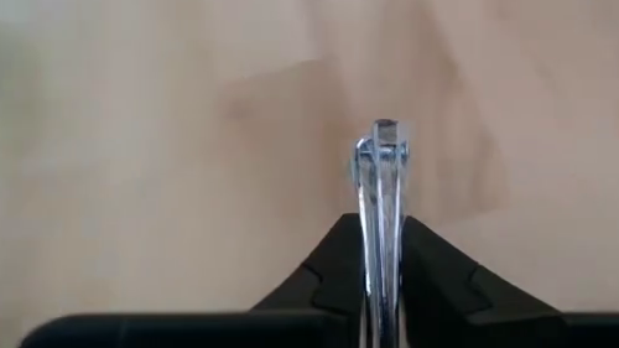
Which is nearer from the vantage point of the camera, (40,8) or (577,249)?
(577,249)

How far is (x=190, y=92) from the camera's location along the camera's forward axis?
159 mm

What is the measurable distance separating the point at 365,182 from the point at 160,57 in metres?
0.105

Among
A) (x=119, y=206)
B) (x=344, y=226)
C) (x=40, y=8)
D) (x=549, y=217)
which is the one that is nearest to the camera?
(x=344, y=226)

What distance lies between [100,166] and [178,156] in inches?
1.16

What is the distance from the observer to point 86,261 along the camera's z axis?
0.139m

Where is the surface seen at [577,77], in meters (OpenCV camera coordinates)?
(0.096, -0.035, 0.135)

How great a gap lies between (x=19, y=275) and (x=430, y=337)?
5.42 inches

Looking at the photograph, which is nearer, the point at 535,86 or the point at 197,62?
the point at 535,86

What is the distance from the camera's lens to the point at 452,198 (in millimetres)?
127

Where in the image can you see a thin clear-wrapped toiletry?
(380,208)

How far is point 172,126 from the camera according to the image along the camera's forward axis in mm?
154

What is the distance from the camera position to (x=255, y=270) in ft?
0.423

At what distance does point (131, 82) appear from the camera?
0.543ft

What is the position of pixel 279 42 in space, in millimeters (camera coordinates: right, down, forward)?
(-12, -53, 161)

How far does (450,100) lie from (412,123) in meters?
0.016

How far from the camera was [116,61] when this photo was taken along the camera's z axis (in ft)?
0.561

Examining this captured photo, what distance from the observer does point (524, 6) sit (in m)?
0.150
